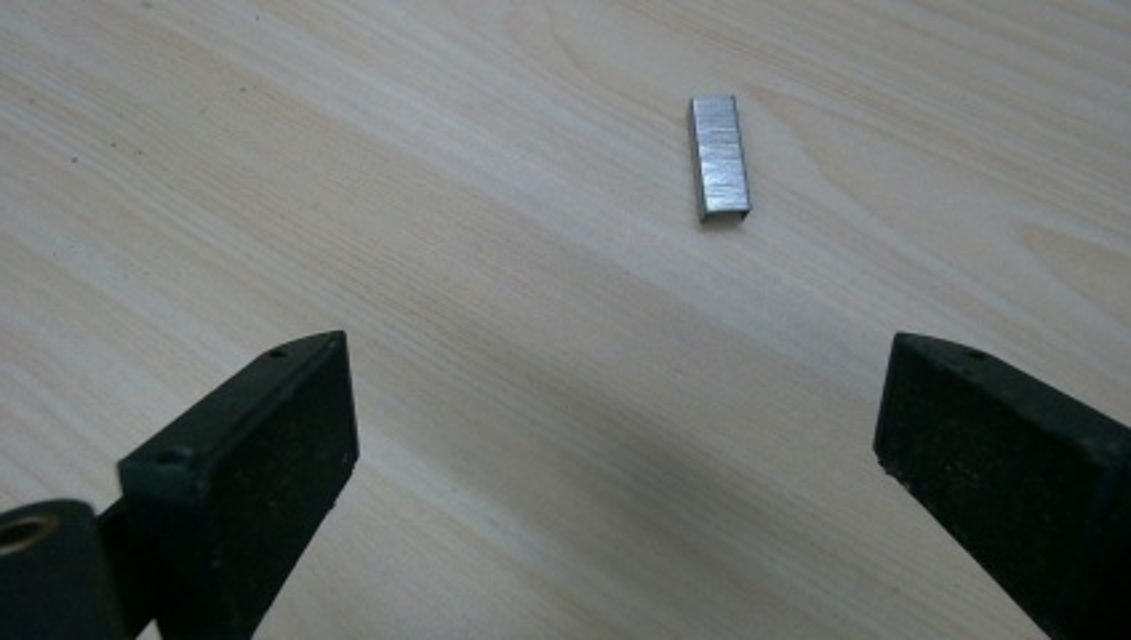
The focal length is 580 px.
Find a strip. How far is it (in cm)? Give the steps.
Pixel: (718, 156)
Opposite edges: (694, 160), (742, 154)
Apparent size = √((742 - 694)² + (160 - 154)²) = 48 px
True size ≈ 1.3 cm
Distance from the camera = focal length × true size / apparent size = 580 × 1.3 / 48 = 15.7 cm
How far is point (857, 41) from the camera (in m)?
0.18
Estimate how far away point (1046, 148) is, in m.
0.17
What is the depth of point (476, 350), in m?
0.16
